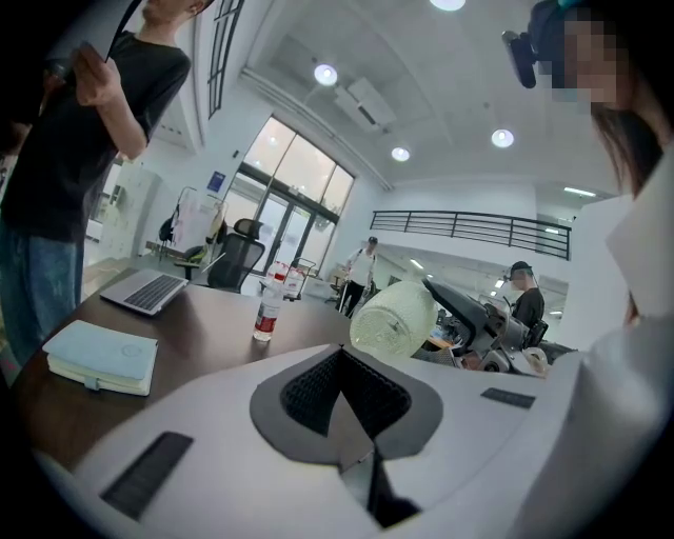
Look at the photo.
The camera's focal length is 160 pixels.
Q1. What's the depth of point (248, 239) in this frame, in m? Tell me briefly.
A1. Close to 1.33 m.

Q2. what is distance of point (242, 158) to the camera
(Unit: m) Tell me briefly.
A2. Depth: 2.98 m.

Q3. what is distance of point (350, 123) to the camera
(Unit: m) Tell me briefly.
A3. Roughly 3.78 m from the viewpoint.

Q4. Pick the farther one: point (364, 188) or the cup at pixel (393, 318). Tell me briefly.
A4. Farther: point (364, 188)

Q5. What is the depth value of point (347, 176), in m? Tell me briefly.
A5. It's about 5.17 m away.

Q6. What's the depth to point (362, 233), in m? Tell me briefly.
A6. 5.77 m, roughly.

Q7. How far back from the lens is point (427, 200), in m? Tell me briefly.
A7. The camera is 4.47 m from point (427, 200).

